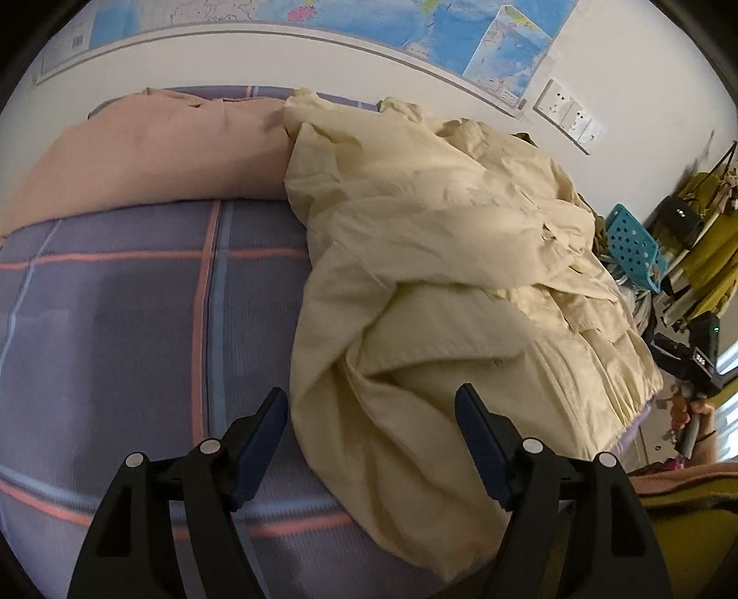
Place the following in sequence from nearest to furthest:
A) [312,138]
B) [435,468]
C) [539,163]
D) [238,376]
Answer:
[435,468], [238,376], [312,138], [539,163]

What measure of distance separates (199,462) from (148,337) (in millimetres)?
104

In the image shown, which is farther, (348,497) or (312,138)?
(312,138)

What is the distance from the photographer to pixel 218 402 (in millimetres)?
126

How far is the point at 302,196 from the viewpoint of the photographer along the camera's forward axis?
19.2 cm

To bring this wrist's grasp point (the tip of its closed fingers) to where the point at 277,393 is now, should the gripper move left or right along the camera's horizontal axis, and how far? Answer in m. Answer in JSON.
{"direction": "left", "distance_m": 0.033}

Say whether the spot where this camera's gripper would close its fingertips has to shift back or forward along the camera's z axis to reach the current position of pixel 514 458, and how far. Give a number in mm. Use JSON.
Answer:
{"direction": "back", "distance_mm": 63}

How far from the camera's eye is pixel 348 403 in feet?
0.45

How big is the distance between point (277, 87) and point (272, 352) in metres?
0.35

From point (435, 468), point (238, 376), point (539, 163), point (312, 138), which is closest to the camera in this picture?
point (435, 468)

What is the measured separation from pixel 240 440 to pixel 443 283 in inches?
4.86

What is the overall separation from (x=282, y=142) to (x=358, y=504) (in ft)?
0.86

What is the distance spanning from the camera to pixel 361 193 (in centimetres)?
18.5

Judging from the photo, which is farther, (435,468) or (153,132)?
(153,132)

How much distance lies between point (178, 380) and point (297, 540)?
10.0cm

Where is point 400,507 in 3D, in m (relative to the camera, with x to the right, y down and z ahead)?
(0.017, 0.089, 0.111)

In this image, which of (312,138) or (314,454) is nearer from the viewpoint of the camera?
(314,454)

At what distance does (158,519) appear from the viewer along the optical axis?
0.05 meters

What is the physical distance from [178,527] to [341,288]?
14.5cm

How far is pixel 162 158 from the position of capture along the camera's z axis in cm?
15.2

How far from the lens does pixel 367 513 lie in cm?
11.5

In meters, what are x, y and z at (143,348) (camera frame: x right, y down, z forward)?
(-0.122, 0.017, 0.123)

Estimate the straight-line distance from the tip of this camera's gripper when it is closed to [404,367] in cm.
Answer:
2.3

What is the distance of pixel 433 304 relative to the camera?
14.5 centimetres

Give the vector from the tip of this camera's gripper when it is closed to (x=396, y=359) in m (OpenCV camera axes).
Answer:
(0.016, -0.015, 0.004)

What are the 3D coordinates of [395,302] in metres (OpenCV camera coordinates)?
(0.017, -0.008, 0.148)

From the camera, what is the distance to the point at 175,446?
0.348 feet
